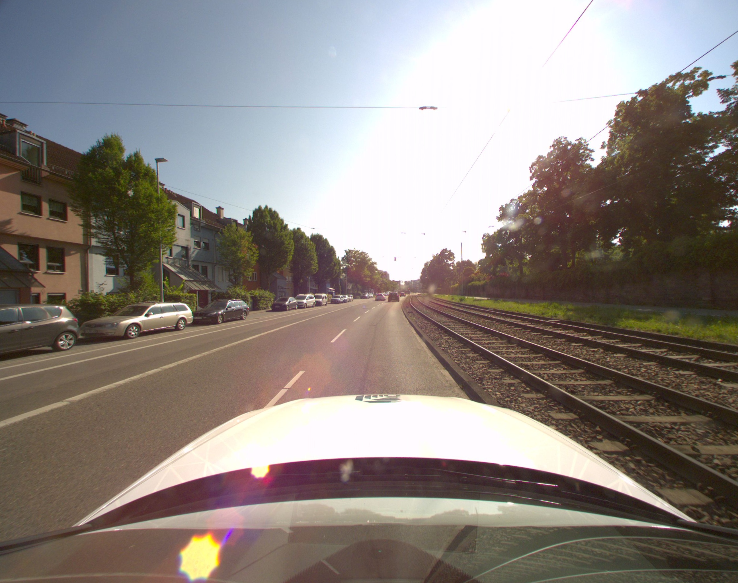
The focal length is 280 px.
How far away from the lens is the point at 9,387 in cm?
511

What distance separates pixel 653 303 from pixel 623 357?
49.5 feet

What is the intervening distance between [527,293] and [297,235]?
3349 centimetres

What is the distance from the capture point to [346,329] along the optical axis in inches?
445

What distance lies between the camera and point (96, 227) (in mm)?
15060

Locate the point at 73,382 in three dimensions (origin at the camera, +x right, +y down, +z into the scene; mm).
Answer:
(-5569, 1696, 5106)

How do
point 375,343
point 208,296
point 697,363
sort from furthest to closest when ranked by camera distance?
point 208,296 > point 375,343 > point 697,363

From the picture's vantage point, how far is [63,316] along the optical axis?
937 centimetres

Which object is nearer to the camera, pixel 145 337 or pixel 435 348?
pixel 435 348

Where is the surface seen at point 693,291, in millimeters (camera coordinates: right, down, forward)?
(16112, 55, 13939)

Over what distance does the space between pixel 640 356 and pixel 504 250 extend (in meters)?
38.5

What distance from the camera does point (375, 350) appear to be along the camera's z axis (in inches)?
284

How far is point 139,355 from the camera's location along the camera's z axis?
7.48m

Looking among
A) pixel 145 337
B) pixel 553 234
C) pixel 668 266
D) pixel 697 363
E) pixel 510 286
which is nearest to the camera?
pixel 697 363

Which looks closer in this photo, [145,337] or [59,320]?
[59,320]

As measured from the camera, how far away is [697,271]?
13.6 m

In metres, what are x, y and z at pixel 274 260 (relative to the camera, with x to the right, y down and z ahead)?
(-12.20, -3.52, 33.73)

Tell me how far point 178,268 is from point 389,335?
21.8m

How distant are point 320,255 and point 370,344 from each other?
49204mm

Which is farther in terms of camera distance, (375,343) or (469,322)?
(469,322)

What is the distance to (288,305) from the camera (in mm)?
29697

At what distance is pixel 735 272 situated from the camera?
12.2 meters

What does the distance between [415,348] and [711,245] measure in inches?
617
